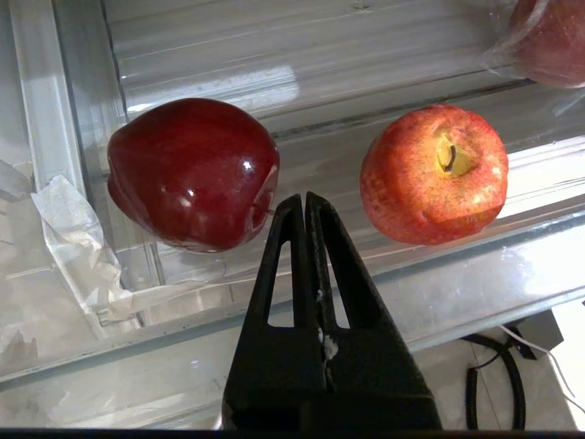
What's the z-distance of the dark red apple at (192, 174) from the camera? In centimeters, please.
Approx. 17.9 centimeters
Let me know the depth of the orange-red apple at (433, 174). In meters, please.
Approx. 0.195 meters
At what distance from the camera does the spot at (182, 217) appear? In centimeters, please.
Approx. 18.4 centimeters
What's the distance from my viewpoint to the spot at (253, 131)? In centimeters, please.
Approx. 19.4 centimeters
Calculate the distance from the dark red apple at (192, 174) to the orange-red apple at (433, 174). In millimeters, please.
Approx. 114 millimeters
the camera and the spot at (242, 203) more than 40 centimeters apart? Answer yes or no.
No
